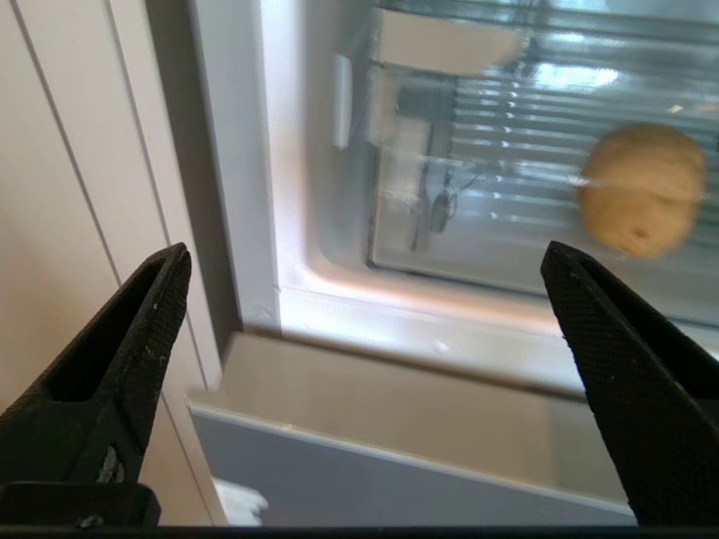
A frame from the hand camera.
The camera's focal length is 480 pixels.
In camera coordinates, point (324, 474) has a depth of 35.4cm.
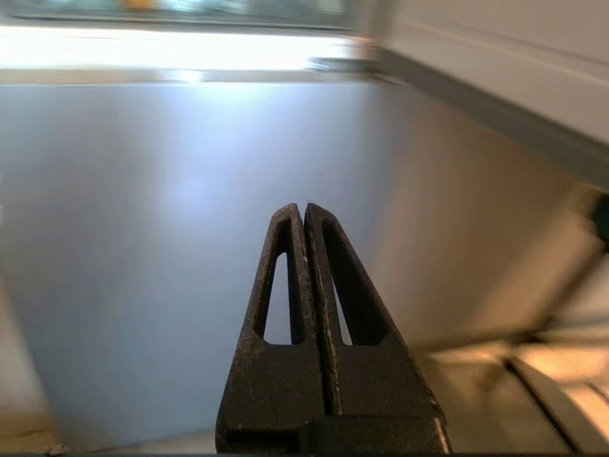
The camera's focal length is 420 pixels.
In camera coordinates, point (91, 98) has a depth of 51.7cm.
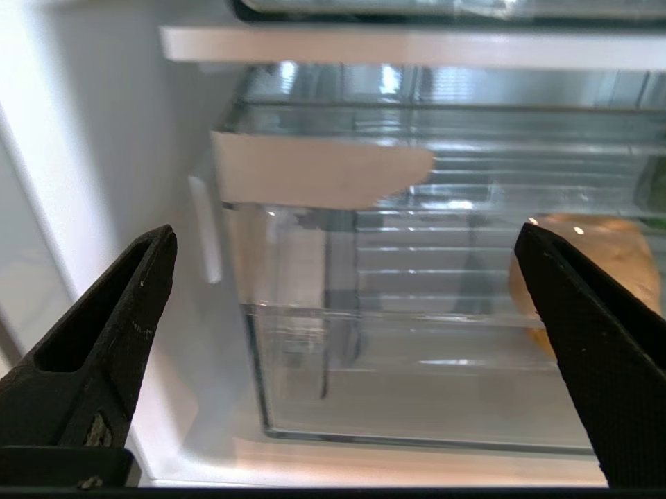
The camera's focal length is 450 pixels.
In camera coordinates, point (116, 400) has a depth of 8.2cm.
